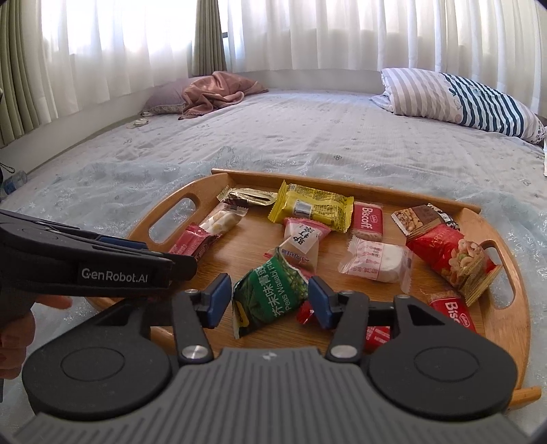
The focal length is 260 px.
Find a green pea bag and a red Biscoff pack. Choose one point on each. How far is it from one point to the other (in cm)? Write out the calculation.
Green pea bag: at (270, 295), depth ≈ 16.6 cm
Red Biscoff pack: at (368, 219), depth ≈ 24.9 cm
Offset across the image ≈ 11.2 cm
Depth offset = 24.9 - 16.6 = 8.3 cm
Straight-line distance = √(offset across the image² + depth offset²) = √(11.2² + 8.3²) = 13.9 cm
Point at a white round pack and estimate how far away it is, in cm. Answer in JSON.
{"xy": [378, 261], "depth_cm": 18.5}
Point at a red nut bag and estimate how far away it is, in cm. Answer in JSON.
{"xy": [451, 260], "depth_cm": 16.5}
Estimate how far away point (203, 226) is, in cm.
24.2
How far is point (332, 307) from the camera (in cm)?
9.2
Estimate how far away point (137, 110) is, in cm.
108.4
